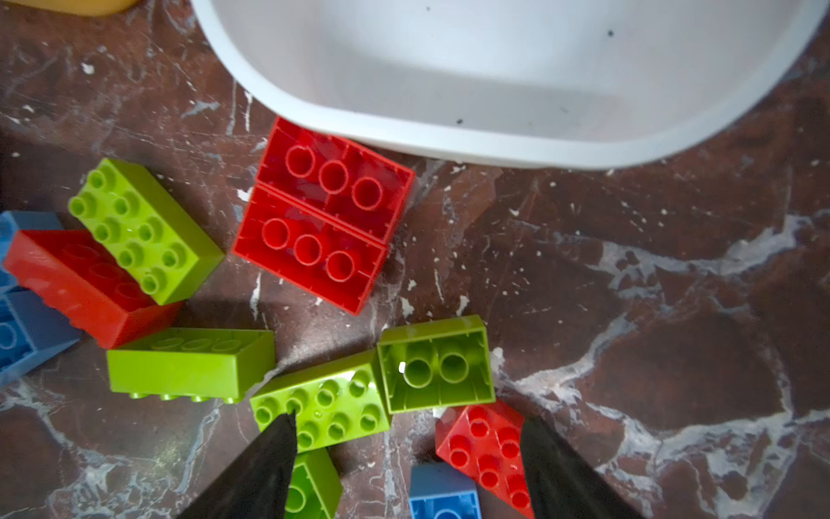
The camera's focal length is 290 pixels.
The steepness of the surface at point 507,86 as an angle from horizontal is 1°.
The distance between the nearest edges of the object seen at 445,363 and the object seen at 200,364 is 60 millimeters.
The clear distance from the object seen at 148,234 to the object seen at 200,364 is 16 millimeters.
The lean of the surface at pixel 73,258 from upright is 3°.
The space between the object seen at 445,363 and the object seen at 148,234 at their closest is 91 millimeters.
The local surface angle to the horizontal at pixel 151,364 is 1°.
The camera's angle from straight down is 7°.
